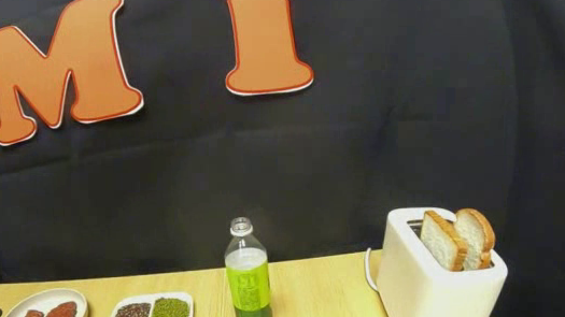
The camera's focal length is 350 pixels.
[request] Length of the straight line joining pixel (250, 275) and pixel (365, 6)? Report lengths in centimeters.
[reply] 59.4 centimeters.
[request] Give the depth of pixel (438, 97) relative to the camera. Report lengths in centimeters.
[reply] 66.2 centimeters.
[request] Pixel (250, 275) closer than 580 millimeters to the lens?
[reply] Yes.
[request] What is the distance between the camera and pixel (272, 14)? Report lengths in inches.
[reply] 23.5 inches.
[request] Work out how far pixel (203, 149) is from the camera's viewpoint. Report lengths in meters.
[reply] 0.643 meters.
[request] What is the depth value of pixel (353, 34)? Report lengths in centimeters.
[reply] 62.3 centimeters.
